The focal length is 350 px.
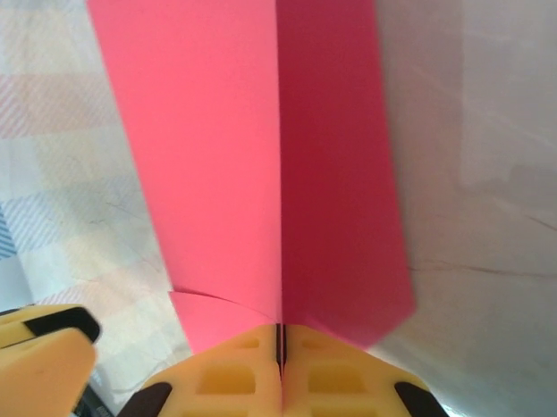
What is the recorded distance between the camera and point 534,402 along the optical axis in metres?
0.070

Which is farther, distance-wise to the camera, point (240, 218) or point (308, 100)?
point (240, 218)

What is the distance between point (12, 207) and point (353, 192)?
0.459 meters

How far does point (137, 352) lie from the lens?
24.0cm

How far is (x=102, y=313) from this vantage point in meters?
0.272

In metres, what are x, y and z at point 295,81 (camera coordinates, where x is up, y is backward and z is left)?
(0.029, -0.081, -0.004)

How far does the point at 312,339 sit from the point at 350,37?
6.6 centimetres

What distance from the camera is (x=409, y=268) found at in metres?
0.081

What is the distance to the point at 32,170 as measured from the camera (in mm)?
289

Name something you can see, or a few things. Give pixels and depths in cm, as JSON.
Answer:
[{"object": "paper", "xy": [218, 174], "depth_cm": 11.0}]

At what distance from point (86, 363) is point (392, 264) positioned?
106mm

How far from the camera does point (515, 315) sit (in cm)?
6.8

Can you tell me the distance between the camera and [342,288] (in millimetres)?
92

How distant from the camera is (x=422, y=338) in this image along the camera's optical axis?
3.29 inches

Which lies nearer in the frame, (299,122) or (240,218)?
(299,122)

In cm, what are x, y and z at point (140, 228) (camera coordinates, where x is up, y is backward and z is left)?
(-1.0, -17.5, 6.9)

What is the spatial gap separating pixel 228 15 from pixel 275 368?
0.083 metres
